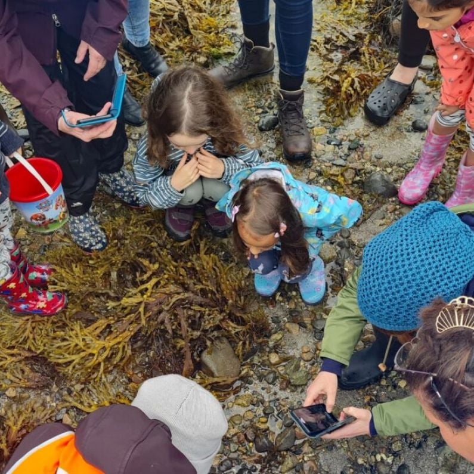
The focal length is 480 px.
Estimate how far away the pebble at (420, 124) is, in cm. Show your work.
Edges: (411, 125), (427, 125)
True size ≈ 11.9 cm
Size in pixels = 427 - 411 = 16 px
Distance from the camera = focal length × true size / size in pixels = 480 × 11.9 / 16 = 357.0 cm
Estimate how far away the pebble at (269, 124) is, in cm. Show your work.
Edges: (258, 123), (278, 123)
True size ≈ 15.1 cm
Size in pixels = 278 - 258 = 20 px
Distance from the camera = focal length × true size / size in pixels = 480 × 15.1 / 20 = 362.4 cm
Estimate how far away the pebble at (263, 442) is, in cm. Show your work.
Edges: (254, 443), (273, 443)
True size ≈ 9.9 cm
Size in pixels = 273 - 254 = 19 px
Distance from the camera = focal length × true size / size in pixels = 480 × 9.9 / 19 = 250.1 cm
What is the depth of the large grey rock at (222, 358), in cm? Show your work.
Edges: (221, 337), (221, 378)
True size ≈ 23.3 cm
Size in pixels = 378 - 337 = 41 px
Distance from the camera = focal length × true size / size in pixels = 480 × 23.3 / 41 = 272.8 cm
